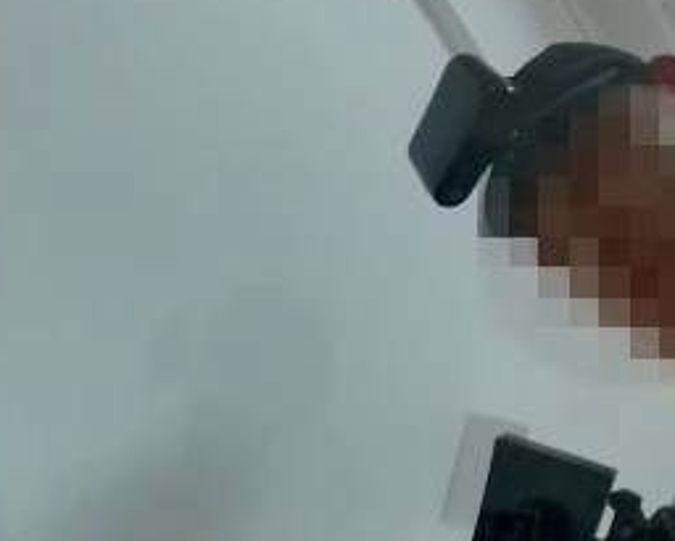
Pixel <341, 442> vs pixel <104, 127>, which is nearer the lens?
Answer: Pixel <104, 127>
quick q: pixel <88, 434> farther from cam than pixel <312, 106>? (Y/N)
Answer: N
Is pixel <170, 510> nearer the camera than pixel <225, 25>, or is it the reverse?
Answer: Pixel <170, 510>
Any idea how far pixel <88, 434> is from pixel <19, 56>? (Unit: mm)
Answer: Roughly 586 millimeters
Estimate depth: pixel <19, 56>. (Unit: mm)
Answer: Roughly 464 millimeters
